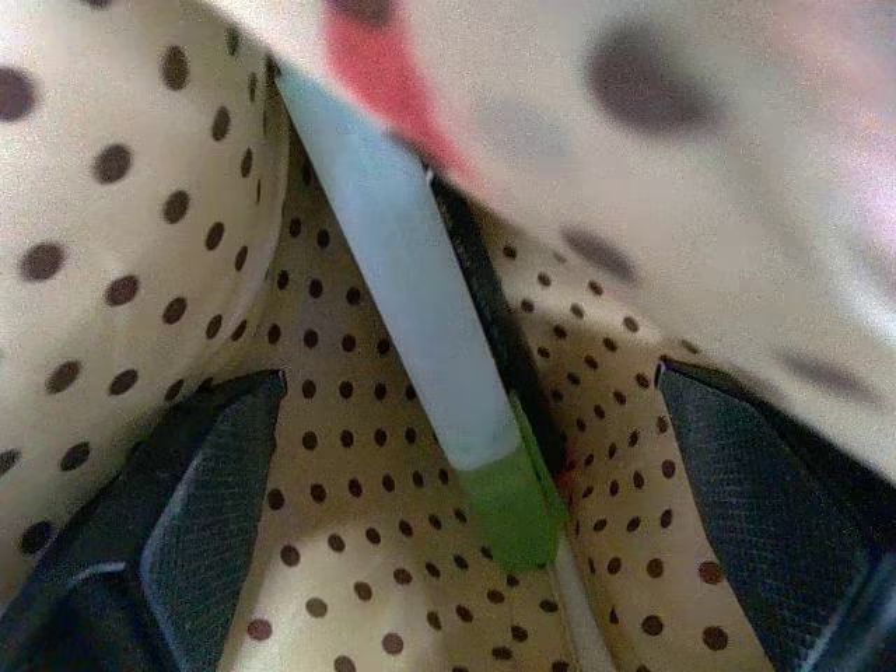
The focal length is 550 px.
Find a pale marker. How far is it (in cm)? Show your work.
Pixel: (419, 329)
Opposite edges: (387, 328), (467, 291)
Span in the image = sqrt((467 - 387)**2 + (328 - 291)**2) = 88 px
Real span ~ 1.7 cm
Distance = focal length * real span / span in the image = 550 * 1.7 / 88 = 10.6 cm
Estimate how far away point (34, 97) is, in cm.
5.1
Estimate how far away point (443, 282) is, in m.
0.100
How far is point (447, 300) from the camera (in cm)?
10.2
